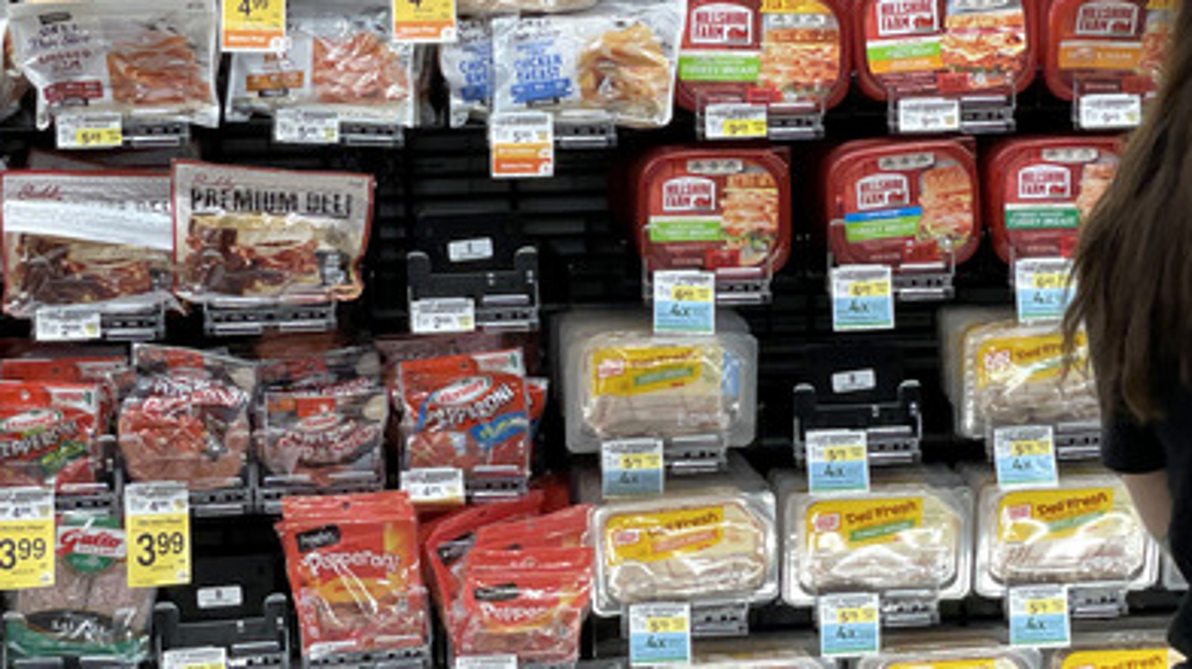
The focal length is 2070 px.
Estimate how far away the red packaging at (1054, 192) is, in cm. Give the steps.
Edge pixels: (985, 166), (1117, 166)
True size ≈ 21.4 cm
Size in the image = 1117 − 985 = 132 px
Depth = focal length × true size ÷ size in the image = 2070 × 21.4 ÷ 132 = 335.6 cm
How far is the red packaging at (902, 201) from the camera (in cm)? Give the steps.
Edge pixels: (822, 201), (980, 201)
True size ≈ 25.3 cm
Size in the image = 980 − 822 = 158 px
Depth = focal length × true size ÷ size in the image = 2070 × 25.3 ÷ 158 = 331.5 cm
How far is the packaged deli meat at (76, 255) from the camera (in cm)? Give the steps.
Edge pixels: (0, 246), (173, 246)
True size ≈ 26.7 cm
Size in the image = 173 − 0 = 173 px
Depth = focal length × true size ÷ size in the image = 2070 × 26.7 ÷ 173 = 319.5 cm
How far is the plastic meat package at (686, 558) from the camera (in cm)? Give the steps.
Edge pixels: (596, 558), (776, 546)
True size ≈ 29.2 cm
Size in the image = √((776 − 596)² + (558 − 546)²) = 180 px
Depth = focal length × true size ÷ size in the image = 2070 × 29.2 ÷ 180 = 335.8 cm
